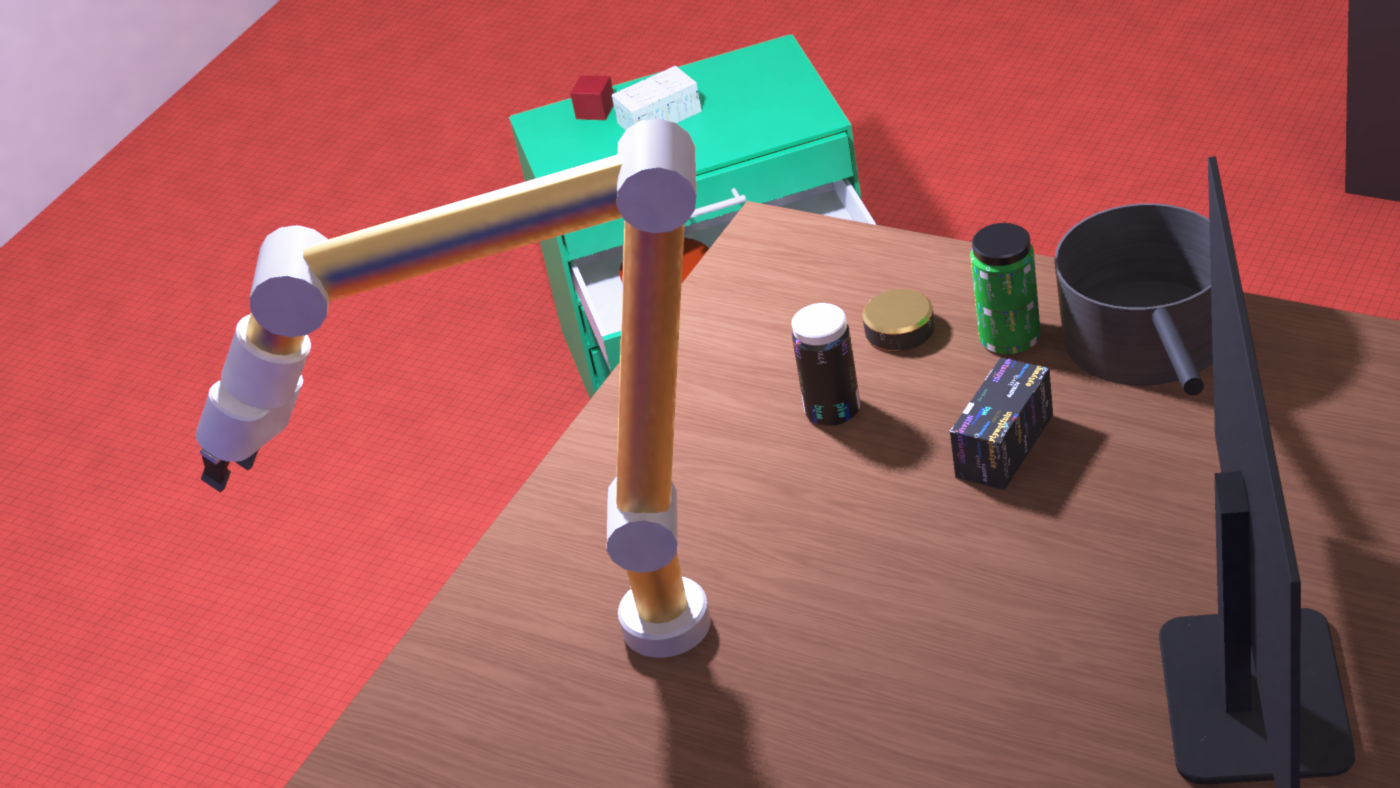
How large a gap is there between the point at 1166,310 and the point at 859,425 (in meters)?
0.38

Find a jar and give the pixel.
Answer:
(1005,288)

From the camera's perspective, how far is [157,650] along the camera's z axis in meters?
3.97

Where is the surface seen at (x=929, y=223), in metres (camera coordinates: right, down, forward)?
(0.429, -0.319, 4.531)

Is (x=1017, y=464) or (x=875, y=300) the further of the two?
(x=875, y=300)

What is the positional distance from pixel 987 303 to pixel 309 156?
252.8cm

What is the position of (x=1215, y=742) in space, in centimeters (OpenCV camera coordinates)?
(50.2, 33.9, 235.9)

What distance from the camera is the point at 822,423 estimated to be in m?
2.81

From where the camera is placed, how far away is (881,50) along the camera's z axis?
5013 mm

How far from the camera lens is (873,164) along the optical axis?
4.71m

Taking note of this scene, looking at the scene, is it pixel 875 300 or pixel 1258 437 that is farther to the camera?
pixel 875 300

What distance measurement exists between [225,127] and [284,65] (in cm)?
24.4

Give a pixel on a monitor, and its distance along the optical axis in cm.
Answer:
(1250, 591), 229.1 cm

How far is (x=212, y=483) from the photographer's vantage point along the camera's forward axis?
243.3 cm

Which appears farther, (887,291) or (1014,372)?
(887,291)

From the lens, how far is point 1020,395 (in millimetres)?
2702

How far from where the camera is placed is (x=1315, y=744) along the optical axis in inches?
92.06

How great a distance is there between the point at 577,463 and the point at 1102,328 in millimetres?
627

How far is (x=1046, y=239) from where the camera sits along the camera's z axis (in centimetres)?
443.9
